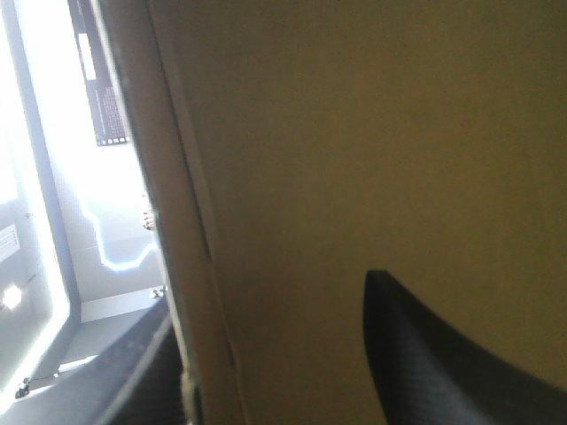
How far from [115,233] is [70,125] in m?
0.71

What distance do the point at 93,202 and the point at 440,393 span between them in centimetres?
288.3

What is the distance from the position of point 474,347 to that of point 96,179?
285.0 cm

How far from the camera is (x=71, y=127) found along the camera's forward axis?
100.92 inches

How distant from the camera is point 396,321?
9.2cm

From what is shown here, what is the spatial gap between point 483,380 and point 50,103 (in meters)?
2.81

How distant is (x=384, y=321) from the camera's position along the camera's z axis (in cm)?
9.9

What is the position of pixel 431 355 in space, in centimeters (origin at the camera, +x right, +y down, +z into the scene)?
(2.6, 2.9, 7.7)

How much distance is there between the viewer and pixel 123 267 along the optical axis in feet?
9.39

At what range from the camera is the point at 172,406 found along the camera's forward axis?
89 mm

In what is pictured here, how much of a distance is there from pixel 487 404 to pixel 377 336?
4.5 cm

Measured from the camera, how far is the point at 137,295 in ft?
9.58

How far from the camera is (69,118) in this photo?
254.7 centimetres

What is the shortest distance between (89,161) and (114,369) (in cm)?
281.3

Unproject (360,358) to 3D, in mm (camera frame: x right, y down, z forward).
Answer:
(29, 61, 160)

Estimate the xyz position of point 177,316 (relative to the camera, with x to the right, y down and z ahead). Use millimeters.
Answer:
(-22, 27, 93)

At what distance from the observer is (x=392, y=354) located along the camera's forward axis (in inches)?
3.74

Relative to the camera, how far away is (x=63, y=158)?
8.476 ft
